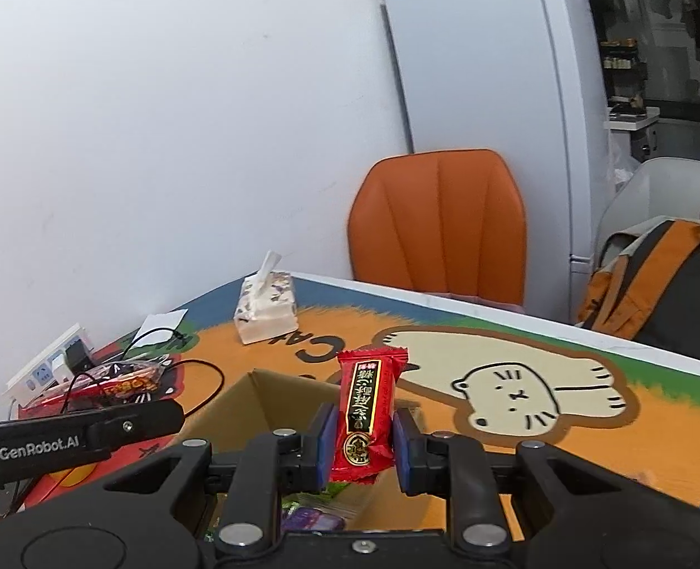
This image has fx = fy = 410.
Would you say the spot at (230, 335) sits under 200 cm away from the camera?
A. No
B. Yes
B
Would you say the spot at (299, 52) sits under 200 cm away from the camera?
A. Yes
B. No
A
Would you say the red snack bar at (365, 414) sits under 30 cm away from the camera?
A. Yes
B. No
A
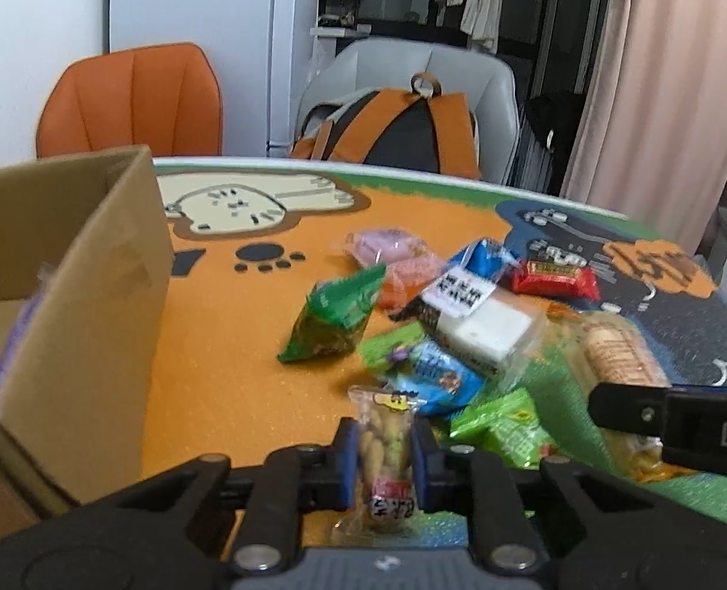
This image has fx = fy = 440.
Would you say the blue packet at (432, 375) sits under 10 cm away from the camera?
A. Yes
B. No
B
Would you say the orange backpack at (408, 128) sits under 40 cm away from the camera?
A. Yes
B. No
B
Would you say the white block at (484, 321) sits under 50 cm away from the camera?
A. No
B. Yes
B
